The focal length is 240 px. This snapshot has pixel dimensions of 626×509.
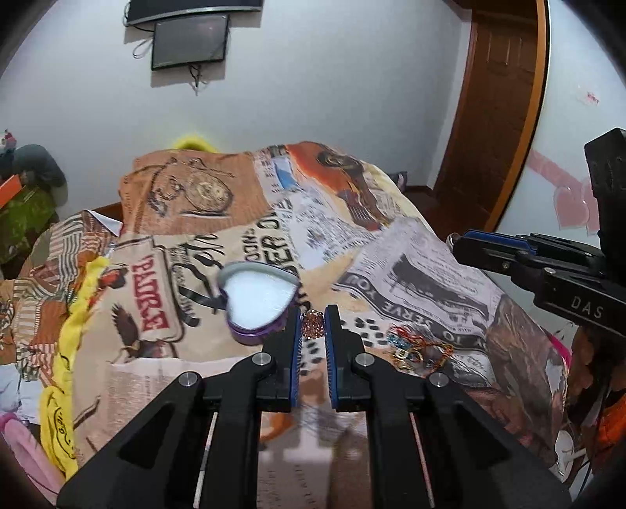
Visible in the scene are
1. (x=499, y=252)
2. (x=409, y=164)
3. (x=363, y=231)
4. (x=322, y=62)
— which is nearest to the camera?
(x=499, y=252)

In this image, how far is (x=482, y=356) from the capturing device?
18.9 cm

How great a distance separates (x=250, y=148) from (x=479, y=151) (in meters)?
1.764

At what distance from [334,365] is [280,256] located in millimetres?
281

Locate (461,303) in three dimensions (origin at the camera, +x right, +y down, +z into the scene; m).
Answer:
(0.212, 0.073, 0.291)

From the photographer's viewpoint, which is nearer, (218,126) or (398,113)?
(218,126)

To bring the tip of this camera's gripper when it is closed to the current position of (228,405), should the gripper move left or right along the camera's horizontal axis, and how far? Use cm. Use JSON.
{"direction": "left", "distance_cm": 2.5}

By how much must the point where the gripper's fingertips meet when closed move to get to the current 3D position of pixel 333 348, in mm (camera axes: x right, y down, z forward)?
(8, 3, -41)

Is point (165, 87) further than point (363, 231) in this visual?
Yes

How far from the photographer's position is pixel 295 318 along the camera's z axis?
109 millimetres

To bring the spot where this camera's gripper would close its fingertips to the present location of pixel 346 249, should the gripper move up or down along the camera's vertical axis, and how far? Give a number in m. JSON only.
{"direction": "up", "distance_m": 0.039}

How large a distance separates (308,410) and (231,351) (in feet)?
0.372

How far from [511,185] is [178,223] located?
1.391 m

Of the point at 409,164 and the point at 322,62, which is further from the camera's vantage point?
the point at 409,164

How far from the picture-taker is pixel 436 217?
1.876 metres

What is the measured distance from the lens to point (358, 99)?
1365 millimetres

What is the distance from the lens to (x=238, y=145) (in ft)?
4.216

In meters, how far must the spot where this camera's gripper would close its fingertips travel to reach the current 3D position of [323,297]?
0.159

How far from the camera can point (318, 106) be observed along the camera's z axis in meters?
1.312

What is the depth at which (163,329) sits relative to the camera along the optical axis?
230mm

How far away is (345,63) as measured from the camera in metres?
1.159

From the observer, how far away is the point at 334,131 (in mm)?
1472

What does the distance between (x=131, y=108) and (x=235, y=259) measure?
1275 mm

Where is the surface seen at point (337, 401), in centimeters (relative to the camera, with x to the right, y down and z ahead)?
(0.8, 4.9, 6.7)

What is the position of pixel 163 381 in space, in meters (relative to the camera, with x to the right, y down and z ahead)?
(-0.151, 0.129, 0.181)

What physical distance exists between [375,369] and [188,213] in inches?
20.41

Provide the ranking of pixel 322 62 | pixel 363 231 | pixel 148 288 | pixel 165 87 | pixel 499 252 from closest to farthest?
1. pixel 499 252
2. pixel 148 288
3. pixel 363 231
4. pixel 165 87
5. pixel 322 62
